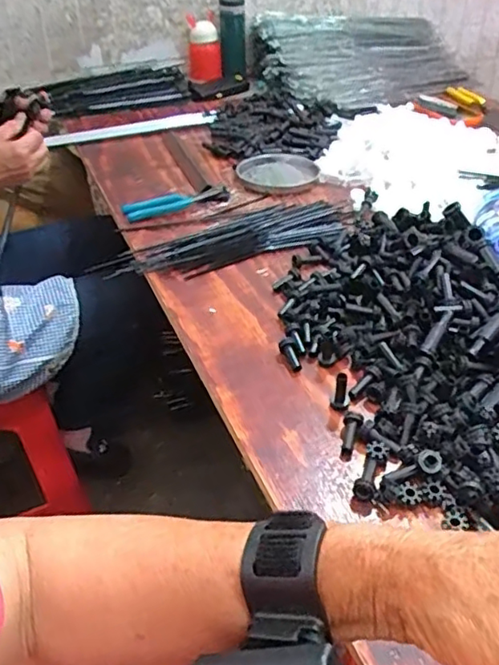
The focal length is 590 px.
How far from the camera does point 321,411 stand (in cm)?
54.3

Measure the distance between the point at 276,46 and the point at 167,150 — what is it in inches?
17.71

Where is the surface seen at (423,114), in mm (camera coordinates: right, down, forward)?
(340, -424, 1145)

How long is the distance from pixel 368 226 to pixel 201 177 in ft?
1.068

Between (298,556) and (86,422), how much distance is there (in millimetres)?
954

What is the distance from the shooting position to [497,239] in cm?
66.3

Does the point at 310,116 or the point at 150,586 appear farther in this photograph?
the point at 310,116

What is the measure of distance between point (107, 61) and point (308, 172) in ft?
2.249

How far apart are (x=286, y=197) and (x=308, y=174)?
8.3cm

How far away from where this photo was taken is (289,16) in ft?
4.542

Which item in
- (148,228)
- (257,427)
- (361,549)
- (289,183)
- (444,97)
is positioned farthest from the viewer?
(444,97)

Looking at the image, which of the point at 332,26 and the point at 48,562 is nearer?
the point at 48,562

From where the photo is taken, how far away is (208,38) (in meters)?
1.360

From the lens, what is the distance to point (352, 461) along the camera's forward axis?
499 mm

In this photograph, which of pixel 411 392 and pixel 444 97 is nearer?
pixel 411 392

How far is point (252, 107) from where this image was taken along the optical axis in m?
1.182

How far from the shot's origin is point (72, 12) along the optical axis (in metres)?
1.283

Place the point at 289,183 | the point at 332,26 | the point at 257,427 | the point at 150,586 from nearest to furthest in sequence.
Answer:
the point at 150,586 → the point at 257,427 → the point at 289,183 → the point at 332,26

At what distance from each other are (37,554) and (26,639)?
0.040m

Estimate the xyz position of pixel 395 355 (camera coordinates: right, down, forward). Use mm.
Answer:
(143, 22, 571)

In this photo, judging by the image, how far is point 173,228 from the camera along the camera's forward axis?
2.725 ft

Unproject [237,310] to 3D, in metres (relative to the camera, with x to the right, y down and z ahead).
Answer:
(-0.014, -0.025, 0.673)

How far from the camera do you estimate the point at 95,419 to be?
1.176m
